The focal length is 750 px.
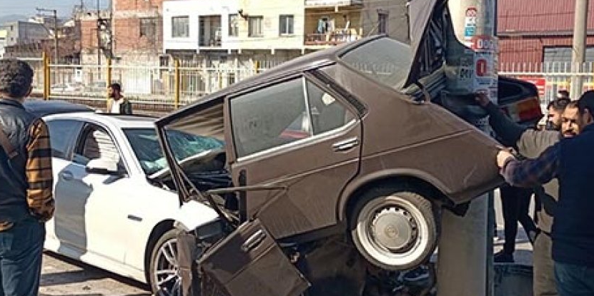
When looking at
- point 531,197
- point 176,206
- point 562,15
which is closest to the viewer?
point 176,206

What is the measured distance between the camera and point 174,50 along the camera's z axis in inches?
2600

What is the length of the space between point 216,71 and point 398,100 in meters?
17.3

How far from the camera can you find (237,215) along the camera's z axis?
5.09 m

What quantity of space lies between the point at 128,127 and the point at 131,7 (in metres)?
66.2

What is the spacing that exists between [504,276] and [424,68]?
2.07 metres

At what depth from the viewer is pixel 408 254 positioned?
14.5 feet

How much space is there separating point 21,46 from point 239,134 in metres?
72.0

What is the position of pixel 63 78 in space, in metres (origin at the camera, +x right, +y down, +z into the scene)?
(-7.75, -2.34, 25.34)

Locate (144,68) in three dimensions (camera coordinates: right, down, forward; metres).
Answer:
(-4.81, -2.50, 23.86)

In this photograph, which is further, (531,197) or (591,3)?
(591,3)

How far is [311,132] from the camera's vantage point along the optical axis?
15.4 ft

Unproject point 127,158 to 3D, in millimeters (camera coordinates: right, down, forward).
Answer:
(-1487, 94, 6668)

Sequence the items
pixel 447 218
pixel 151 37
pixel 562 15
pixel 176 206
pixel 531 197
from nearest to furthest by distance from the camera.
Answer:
1. pixel 447 218
2. pixel 176 206
3. pixel 531 197
4. pixel 562 15
5. pixel 151 37

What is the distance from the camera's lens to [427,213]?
14.2 feet

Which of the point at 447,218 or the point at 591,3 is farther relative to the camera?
the point at 591,3

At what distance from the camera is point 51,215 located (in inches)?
166

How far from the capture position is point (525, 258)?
26.2 ft

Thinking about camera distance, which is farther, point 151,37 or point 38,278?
point 151,37

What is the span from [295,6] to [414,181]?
56862 mm

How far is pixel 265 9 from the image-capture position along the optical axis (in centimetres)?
6116

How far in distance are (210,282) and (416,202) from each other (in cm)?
154

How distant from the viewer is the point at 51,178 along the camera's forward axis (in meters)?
4.28
